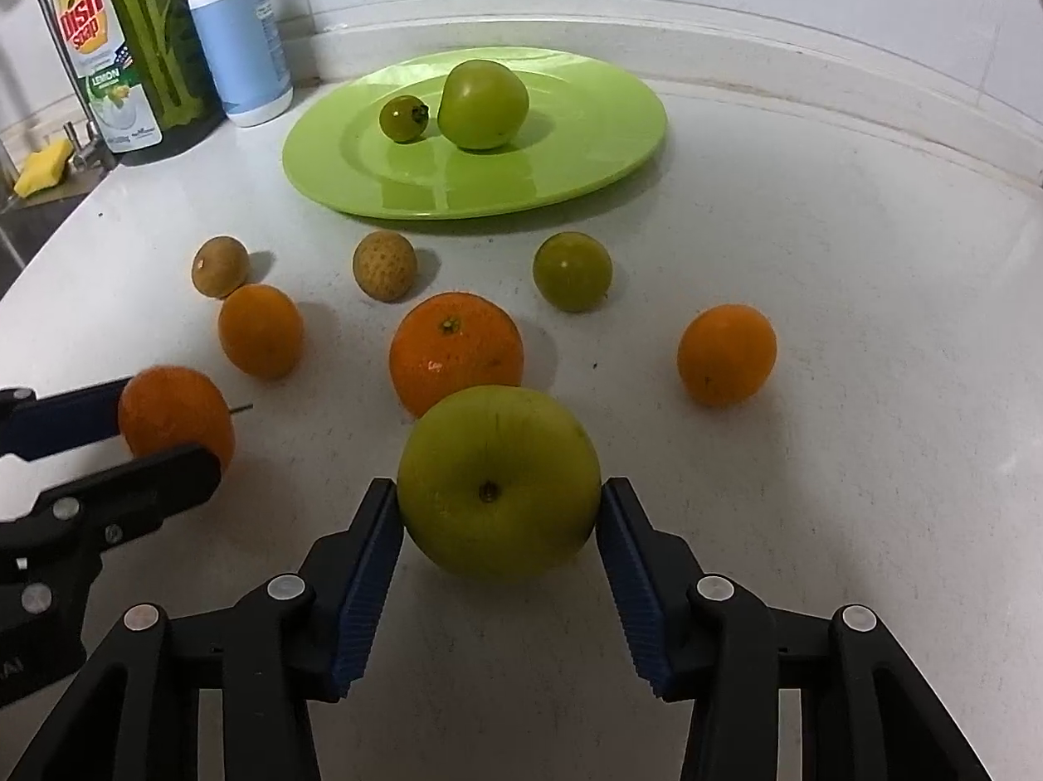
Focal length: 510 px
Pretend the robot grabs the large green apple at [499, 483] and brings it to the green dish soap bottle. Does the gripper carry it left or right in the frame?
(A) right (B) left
B
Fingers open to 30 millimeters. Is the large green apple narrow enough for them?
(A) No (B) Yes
A
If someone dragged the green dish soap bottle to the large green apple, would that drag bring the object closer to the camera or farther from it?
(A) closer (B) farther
A
